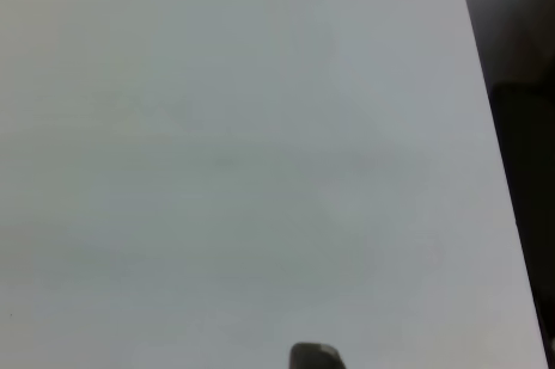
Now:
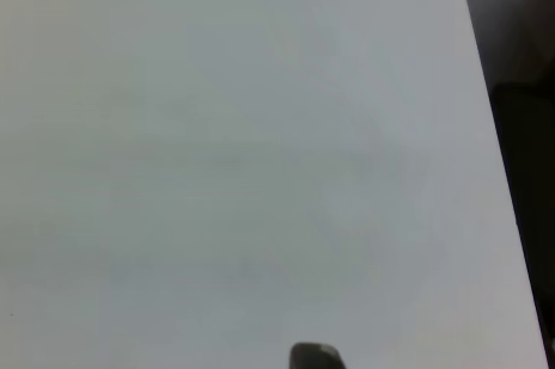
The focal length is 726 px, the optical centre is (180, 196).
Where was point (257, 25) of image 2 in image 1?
[256, 25]
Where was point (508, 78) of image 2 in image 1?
[509, 78]
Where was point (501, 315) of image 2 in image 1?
[500, 315]
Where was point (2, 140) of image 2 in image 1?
[2, 140]
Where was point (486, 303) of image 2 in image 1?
[485, 303]
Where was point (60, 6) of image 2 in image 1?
[59, 6]
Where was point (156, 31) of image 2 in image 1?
[155, 31]
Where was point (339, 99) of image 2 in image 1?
[338, 99]
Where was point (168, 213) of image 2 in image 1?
[167, 213]
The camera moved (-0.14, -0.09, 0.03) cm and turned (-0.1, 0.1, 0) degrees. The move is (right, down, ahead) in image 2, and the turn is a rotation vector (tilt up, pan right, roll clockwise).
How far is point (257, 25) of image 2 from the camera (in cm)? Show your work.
Same point in image 1: (256, 25)
Lens distortion: small
With the camera's turn undone = (256, 25) rotated by (0.1, -0.1, 0) degrees = (255, 24)
Parallax in x = 255 - 257 = -2 px, too small to triangulate
Depth by eye: about 61.5 cm
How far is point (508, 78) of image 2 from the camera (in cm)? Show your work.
Same point in image 1: (509, 78)
Lens distortion: small
With the camera's turn undone = (509, 78) rotated by (0.1, -0.1, 0) degrees = (508, 77)
Parallax in y = 77 - 78 = -1 px, too small to triangulate
Depth by eye: about 122.4 cm
